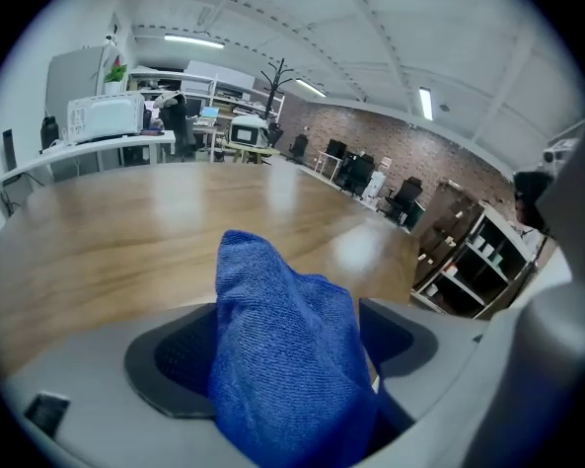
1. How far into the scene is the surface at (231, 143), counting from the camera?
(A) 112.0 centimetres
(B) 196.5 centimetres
A
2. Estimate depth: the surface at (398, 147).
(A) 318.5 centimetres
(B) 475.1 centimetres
A
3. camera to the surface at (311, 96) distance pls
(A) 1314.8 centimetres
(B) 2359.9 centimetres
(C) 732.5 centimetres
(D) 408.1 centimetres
D
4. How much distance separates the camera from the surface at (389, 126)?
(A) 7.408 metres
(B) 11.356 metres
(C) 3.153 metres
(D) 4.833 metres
C
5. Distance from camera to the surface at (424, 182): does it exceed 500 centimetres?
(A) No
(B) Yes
A
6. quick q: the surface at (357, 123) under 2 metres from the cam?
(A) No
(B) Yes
A
